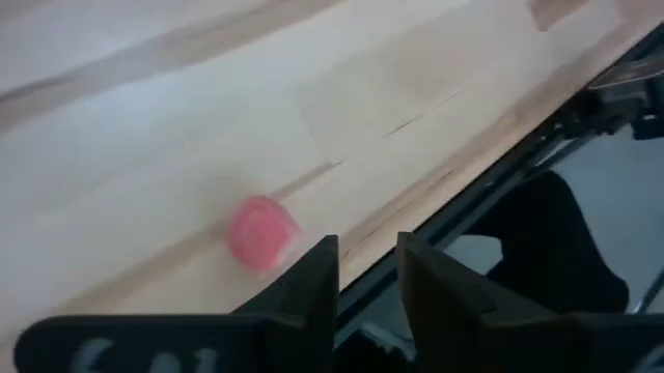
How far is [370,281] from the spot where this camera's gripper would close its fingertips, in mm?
74

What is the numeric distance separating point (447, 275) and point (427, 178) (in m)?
0.13

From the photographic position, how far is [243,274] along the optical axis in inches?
5.96

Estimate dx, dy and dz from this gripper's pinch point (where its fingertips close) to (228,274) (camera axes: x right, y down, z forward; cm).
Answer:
(-5.7, 1.8, 3.9)

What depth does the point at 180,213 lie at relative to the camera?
0.467ft

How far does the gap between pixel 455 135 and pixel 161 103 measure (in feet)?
0.53

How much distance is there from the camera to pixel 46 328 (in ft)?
0.12

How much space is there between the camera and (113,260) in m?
0.13

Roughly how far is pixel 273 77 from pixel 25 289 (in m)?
0.13

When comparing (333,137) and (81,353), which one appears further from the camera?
(333,137)

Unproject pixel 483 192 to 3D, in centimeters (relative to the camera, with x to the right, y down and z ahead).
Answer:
(9.5, 0.1, 21.3)

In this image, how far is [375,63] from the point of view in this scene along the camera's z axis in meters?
0.19

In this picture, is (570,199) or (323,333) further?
(570,199)

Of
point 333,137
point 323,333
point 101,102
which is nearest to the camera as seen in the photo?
point 323,333

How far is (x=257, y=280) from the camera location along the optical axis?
154 millimetres

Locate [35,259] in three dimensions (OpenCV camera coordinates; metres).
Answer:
(-0.110, 0.026, 0.122)

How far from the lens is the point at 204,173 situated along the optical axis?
14.7 cm

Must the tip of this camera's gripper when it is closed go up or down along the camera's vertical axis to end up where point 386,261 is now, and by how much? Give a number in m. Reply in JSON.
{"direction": "down", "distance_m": 0.020}

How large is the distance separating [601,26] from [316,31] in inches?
10.24

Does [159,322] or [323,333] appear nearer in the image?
[159,322]

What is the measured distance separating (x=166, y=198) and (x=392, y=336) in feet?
0.43

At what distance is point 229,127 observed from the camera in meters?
0.15

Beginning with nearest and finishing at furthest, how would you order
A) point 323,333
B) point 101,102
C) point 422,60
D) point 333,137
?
point 323,333 → point 101,102 → point 333,137 → point 422,60

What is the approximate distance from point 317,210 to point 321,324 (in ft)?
0.33

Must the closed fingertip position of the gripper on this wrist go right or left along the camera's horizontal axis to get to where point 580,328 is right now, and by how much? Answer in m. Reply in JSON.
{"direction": "right", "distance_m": 0.016}

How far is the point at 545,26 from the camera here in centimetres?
24.8

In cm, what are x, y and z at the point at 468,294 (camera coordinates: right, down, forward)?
(2.6, 2.0, 6.5)
